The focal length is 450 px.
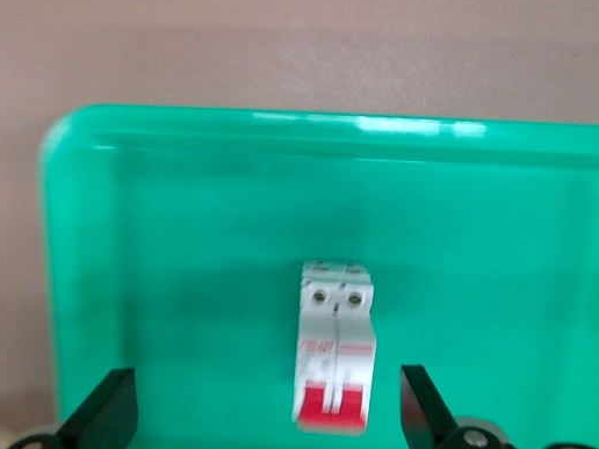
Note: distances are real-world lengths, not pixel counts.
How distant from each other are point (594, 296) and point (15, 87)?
352 mm

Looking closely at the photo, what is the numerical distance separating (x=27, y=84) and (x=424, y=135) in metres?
0.217

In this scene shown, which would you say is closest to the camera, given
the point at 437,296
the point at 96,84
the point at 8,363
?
the point at 96,84

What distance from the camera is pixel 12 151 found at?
25.5 cm

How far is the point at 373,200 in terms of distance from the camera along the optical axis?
25.5 cm

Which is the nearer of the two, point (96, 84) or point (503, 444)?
point (503, 444)

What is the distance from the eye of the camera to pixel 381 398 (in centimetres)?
28.6

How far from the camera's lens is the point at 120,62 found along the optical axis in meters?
0.241

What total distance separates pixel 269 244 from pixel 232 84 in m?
0.092

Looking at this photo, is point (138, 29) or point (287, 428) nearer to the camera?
point (138, 29)

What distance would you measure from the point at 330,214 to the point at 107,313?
0.147 metres

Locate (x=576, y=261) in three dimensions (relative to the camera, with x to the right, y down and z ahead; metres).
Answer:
(0.161, 0.022, 0.260)

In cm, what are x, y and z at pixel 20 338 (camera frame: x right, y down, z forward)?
(-17.7, 7.2, 28.5)

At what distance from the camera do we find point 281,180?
0.253 m

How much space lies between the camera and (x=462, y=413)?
287 millimetres

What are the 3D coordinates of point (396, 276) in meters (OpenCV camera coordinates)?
(0.057, 0.031, 0.266)

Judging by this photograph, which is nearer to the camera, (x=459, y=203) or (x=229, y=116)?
(x=229, y=116)

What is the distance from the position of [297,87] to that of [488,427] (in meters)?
0.241

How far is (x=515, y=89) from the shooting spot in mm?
238

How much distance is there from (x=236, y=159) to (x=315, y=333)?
10.5cm

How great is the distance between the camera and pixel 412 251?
26.2 centimetres

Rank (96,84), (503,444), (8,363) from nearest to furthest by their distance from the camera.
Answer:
(503,444)
(96,84)
(8,363)

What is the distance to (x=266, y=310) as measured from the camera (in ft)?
0.898
